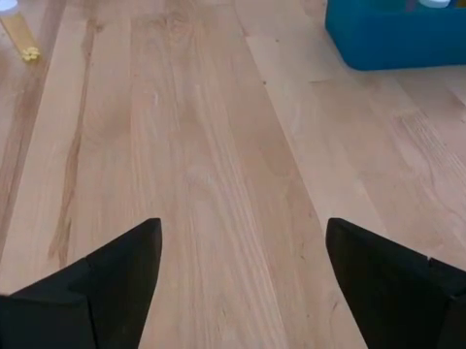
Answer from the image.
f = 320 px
**Question:** depth from camera for the yellowish bottle seen at 16,25
Use mm.
**Answer:** The yellowish bottle seen at 16,25 sits about 333 mm away.

**Question:** gripper has to go left to reach the yellowish bottle seen at 16,25? (Y/N)
**Answer:** Y

**Question:** Which vertical way does the arm shift, in its camera's picture, to aim straight at the yellowish bottle seen at 16,25?
**Answer:** Up from the camera's view.

